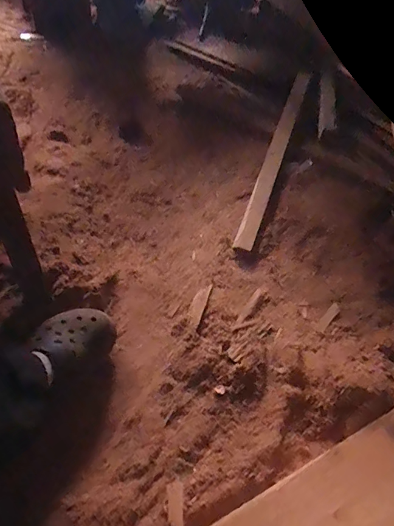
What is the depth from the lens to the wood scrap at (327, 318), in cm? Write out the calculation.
Edge pixels: (338, 304), (317, 331)
Real span across the line of sight: about 5.9 cm
Span in the image = sqrt((338 - 317)^2 + (331 - 304)^2) = 34 px
Focal length: about 410 px
Distance from the camera = focal length * real span / span in the image = 410 * 5.9 / 34 = 71.1 cm
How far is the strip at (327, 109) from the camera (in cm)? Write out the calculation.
Edge pixels: (327, 71), (327, 131)
Real span across the line of sight: about 16.3 cm
Span in the image = 131 - 71 = 60 px
Distance from the camera = focal length * real span / span in the image = 410 * 16.3 / 60 = 111.4 cm
